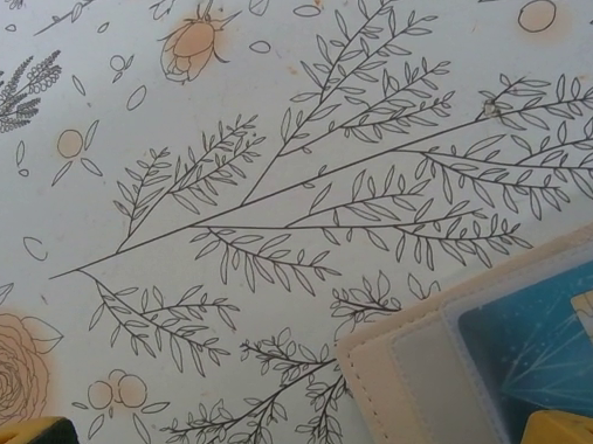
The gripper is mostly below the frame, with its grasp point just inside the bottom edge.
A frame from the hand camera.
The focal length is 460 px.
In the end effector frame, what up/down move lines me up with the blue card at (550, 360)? 10 millimetres up.
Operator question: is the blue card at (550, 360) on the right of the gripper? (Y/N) Y.
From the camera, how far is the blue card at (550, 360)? About 101 millimetres.
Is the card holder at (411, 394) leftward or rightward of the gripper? Right.
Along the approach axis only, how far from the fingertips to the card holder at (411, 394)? About 17 millimetres.
